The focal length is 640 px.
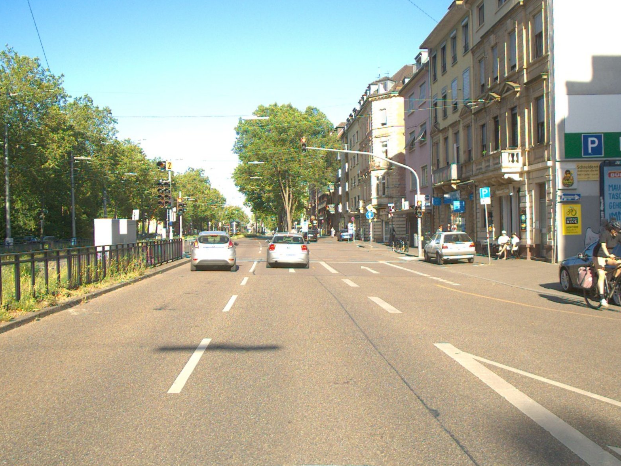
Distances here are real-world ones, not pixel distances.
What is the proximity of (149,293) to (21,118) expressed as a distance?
166 feet

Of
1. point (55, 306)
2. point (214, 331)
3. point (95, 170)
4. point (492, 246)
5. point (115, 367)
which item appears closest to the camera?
point (115, 367)

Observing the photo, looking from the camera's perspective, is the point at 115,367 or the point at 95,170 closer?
the point at 115,367

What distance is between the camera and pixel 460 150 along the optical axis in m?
40.1

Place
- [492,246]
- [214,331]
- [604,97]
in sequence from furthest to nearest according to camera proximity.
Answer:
[492,246] > [604,97] > [214,331]

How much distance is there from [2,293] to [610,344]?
9.38 meters

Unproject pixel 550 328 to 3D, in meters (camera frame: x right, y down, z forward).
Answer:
(3.91, 1.49, 10.50)

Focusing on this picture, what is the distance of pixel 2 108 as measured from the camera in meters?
58.7

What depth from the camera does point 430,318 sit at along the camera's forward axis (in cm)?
1142

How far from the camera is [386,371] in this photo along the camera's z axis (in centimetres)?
717

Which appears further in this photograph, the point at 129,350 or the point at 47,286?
the point at 47,286

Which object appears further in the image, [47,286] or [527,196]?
[527,196]

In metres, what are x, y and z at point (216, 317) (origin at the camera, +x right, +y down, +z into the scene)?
(-1.64, 1.41, 11.14)

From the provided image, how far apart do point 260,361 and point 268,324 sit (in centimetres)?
290

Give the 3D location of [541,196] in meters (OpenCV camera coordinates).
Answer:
(10.41, -1.57, 28.97)

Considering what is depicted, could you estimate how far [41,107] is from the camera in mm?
64277

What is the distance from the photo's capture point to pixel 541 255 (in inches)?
1143

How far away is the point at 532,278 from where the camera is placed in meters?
20.7

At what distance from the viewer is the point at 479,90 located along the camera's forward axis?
120 feet

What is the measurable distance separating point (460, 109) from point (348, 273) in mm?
20574

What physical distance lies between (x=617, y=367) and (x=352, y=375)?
10.5 ft

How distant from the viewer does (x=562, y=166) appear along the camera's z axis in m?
27.0

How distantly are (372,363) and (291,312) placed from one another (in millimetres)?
4538
